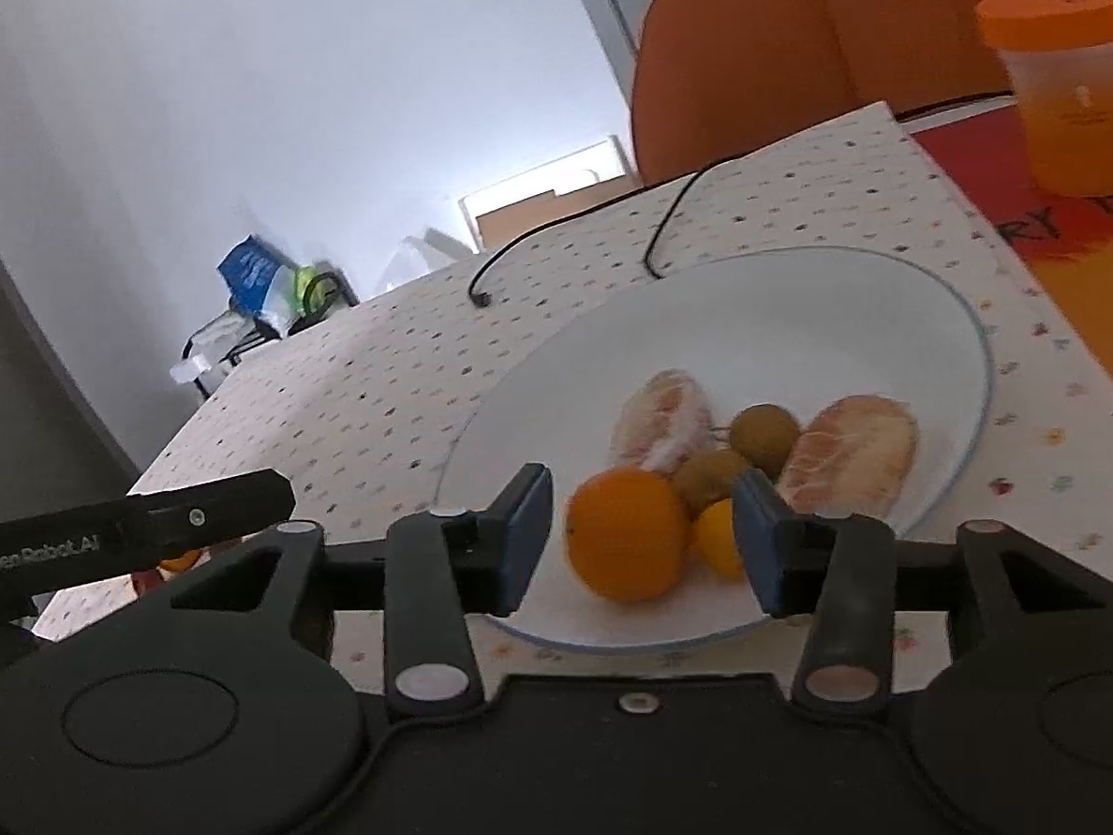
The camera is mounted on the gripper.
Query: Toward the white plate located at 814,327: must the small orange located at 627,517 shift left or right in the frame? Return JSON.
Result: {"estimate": "right"}
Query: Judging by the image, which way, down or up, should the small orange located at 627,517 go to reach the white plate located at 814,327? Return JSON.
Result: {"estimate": "up"}
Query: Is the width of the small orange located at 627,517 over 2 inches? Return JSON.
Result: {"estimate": false}
